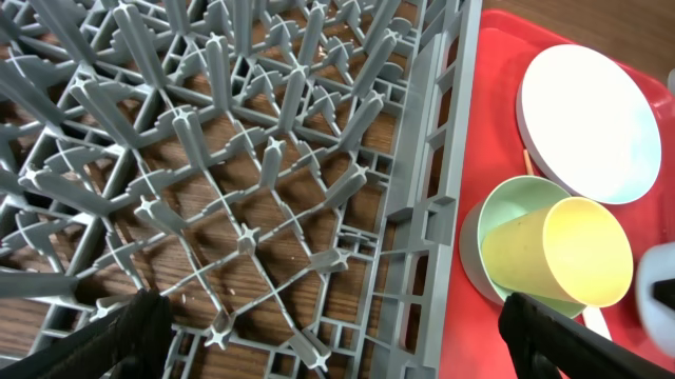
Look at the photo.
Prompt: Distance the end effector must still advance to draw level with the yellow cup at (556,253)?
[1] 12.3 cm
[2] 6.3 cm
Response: [1] 12.3 cm

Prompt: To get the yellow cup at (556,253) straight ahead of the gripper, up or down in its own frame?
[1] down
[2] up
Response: [1] down

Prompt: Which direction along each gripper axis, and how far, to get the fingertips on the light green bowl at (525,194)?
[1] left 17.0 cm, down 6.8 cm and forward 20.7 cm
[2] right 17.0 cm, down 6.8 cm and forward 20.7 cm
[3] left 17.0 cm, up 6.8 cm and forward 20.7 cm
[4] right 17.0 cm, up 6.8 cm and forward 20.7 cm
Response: [2] right 17.0 cm, down 6.8 cm and forward 20.7 cm

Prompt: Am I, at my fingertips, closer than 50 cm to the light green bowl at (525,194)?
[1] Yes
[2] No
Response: [1] Yes

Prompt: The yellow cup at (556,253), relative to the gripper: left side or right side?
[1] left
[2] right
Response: [2] right

